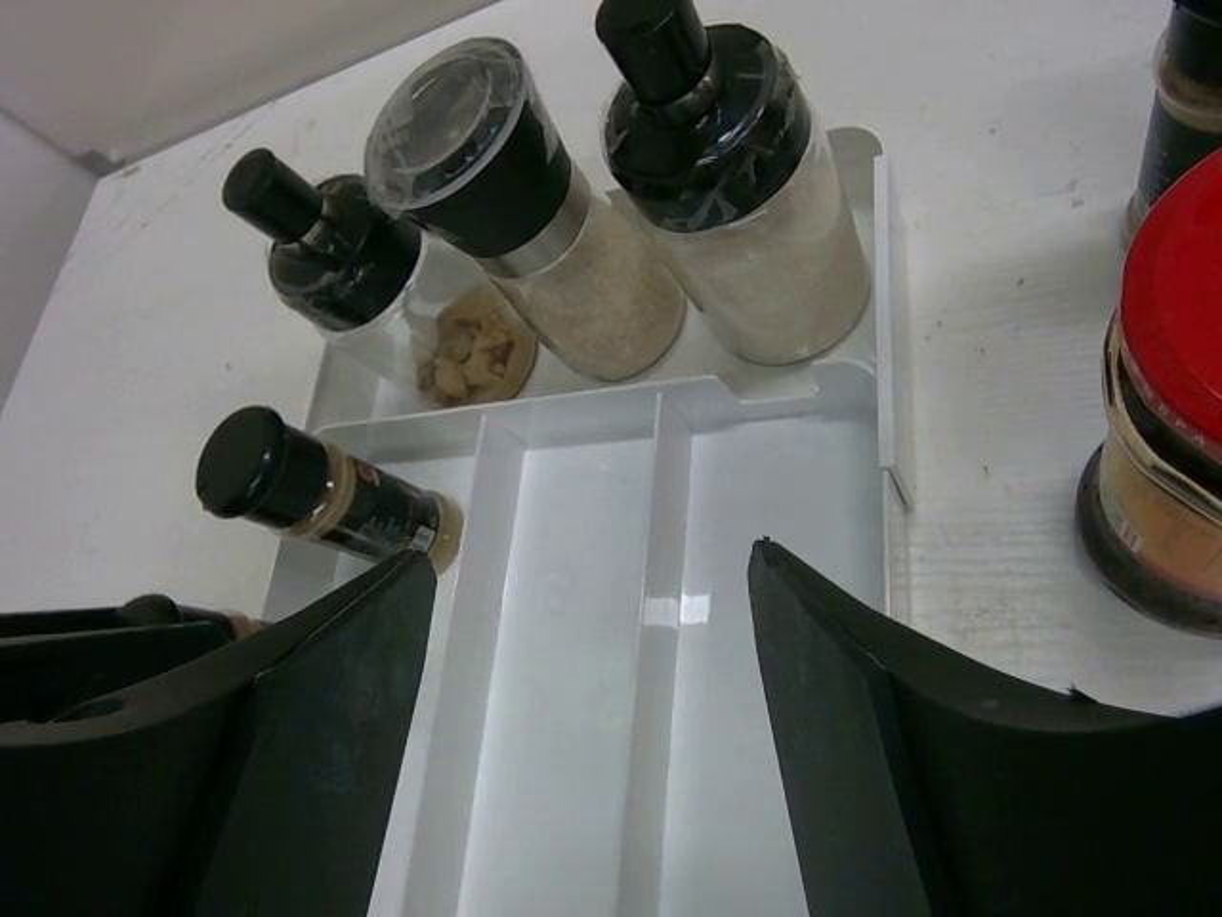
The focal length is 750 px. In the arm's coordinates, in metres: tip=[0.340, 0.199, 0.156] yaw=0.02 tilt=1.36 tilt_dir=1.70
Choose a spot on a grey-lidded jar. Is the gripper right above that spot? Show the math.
Grey-lidded jar: at (506, 191)
Going straight down, the gripper lands at: (783, 672)
Gap right in the picture ≈ -0.035 m
Gap up in the picture ≈ 0.128 m
Picture right, in the arm's axes = (cos(yaw), sin(yaw)) = (cos(0.02), sin(0.02)) = (1.000, 0.020)
Picture up, in the arm's axes = (-sin(yaw), cos(yaw)) = (-0.020, 1.000)
Move = gap right * picture right + gap up * picture up = -0.035 * (1.000, 0.020) + 0.128 * (-0.020, 1.000) = (-0.038, 0.127) m
Goal = tip + move = (0.340, 0.199) + (-0.038, 0.127) = (0.302, 0.326) m
Distance to move = sqrt((-0.038)^2 + 0.127^2) = 0.133 m
Lined up (within 0.02 m)? 0.133 >= 0.02, so no
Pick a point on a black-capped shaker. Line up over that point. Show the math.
Black-capped shaker: at (346, 258)
Going straight down, the gripper lands at: (783, 672)
Gap right in the picture ≈ -0.110 m
Gap up in the picture ≈ 0.138 m
Picture right, in the arm's axes = (cos(yaw), sin(yaw)) = (cos(0.02), sin(0.02)) = (1.000, 0.020)
Picture up, in the arm's axes = (-sin(yaw), cos(yaw)) = (-0.020, 1.000)
Move = gap right * picture right + gap up * picture up = -0.110 * (1.000, 0.020) + 0.138 * (-0.020, 1.000) = (-0.113, 0.136) m
Goal = tip + move = (0.340, 0.199) + (-0.113, 0.136) = (0.227, 0.335) m
Distance to move = sqrt((-0.113)^2 + 0.136^2) = 0.177 m
Already lined up (within 0.02 m)? 0.177 >= 0.02, so no
